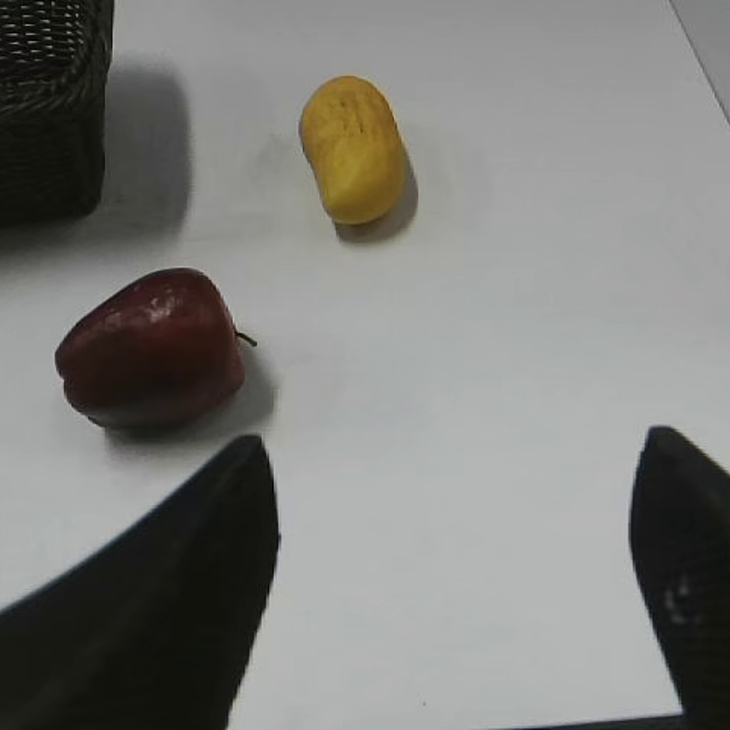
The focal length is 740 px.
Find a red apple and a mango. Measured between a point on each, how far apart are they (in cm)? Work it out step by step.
Red apple: pixel (146, 349), depth ≈ 35.0 cm
Mango: pixel (355, 148), depth ≈ 46.4 cm
Offset in the image plane ≈ 14.7 cm
Depth offset = 46.4 − 35.0 = 11.4 cm
Straight-line distance = √(offset in the image plane² + depth offset²) = √(14.7² + 11.4²) = 18.6 cm
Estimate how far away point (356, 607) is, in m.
0.338
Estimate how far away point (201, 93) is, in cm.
57.1
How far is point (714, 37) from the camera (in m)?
0.592
